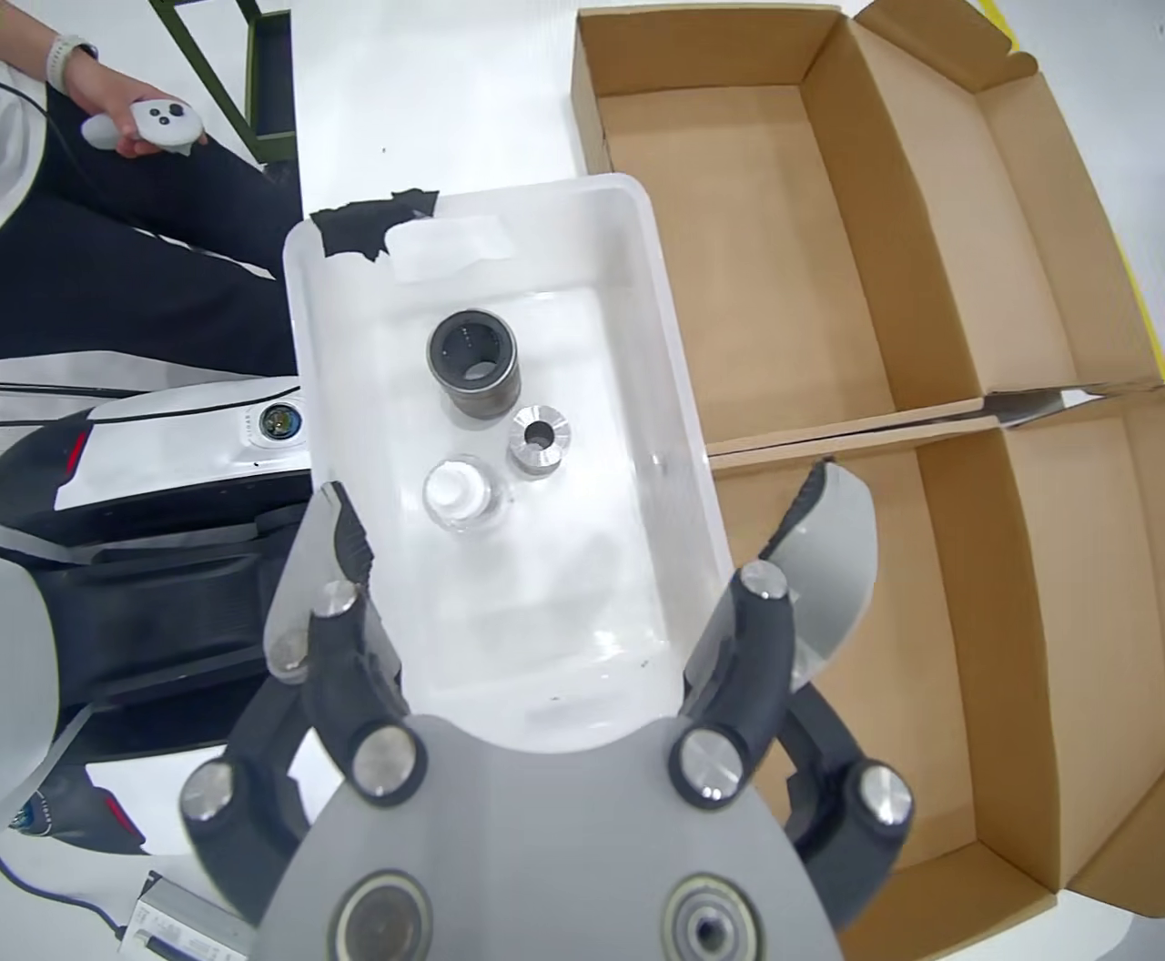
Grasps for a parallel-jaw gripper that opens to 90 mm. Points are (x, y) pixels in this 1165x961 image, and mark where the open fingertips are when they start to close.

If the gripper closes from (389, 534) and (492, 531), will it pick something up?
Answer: No

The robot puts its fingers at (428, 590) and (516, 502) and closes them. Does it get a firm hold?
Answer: No

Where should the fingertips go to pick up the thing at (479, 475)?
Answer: [[444, 544], [472, 442]]

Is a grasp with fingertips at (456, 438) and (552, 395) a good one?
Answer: No

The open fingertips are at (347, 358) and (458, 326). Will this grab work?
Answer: No

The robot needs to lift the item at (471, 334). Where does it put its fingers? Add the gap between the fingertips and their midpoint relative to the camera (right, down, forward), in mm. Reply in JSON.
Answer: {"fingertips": [[426, 390], [532, 345]], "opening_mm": 73, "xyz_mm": [-57, -60, 278]}

